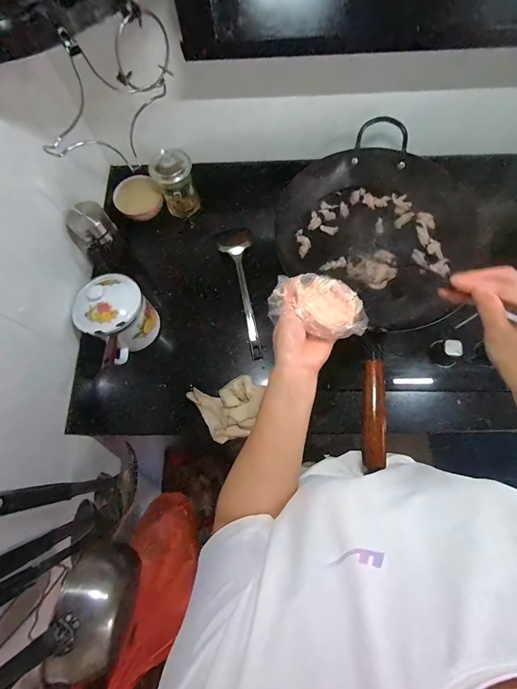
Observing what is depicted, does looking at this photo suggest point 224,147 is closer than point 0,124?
No

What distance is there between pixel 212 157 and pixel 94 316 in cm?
42.7

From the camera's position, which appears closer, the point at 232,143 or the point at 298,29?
the point at 298,29

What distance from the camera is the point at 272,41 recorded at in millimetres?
457

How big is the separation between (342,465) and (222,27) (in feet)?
2.079

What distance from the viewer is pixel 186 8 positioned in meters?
0.426

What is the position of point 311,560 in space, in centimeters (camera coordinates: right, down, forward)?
(3.8, 15.4, 23.3)

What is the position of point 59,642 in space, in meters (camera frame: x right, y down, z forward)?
(-0.214, 0.321, 0.349)

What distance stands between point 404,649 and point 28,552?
36.8cm

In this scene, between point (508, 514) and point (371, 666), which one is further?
point (508, 514)

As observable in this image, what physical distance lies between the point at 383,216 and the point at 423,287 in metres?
0.157

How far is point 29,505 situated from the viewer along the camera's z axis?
31.5cm

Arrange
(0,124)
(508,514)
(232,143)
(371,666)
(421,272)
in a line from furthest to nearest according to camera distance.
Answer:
(232,143), (421,272), (0,124), (508,514), (371,666)

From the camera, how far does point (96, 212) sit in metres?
0.564

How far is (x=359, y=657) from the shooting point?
167 millimetres

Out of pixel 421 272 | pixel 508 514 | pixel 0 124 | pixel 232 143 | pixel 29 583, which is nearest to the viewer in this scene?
pixel 508 514

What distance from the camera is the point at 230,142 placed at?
2.270 feet

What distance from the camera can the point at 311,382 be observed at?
37.7 cm

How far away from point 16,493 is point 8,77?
0.515 meters

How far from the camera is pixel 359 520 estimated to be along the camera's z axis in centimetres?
27.0

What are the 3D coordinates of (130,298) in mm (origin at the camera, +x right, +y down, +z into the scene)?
(-231, -82, 586)

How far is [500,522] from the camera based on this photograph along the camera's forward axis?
253 mm

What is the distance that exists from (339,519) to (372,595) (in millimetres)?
76
